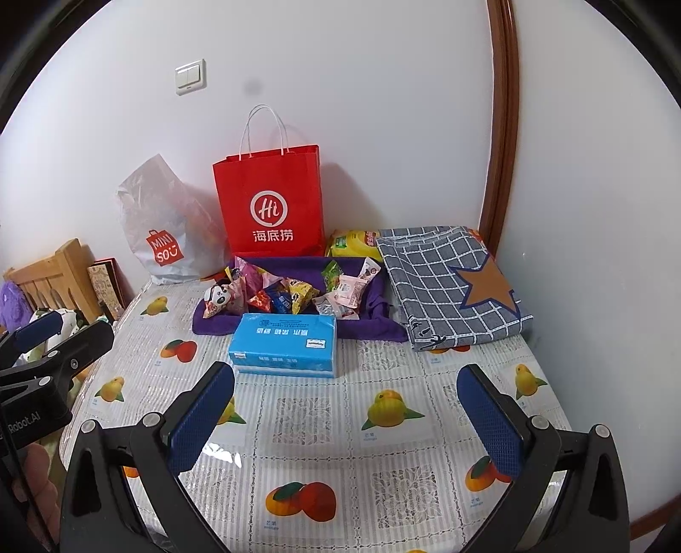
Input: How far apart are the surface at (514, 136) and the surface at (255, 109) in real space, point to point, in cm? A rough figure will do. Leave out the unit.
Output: 65
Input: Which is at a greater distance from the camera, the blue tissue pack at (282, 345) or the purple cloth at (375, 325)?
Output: purple cloth
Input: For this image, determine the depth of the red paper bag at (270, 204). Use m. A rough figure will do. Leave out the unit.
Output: 0.52
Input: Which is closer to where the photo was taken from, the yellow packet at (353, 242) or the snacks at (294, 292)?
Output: snacks
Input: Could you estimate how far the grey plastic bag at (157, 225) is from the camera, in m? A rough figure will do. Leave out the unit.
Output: 0.46
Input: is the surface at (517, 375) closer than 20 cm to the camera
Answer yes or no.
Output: No.
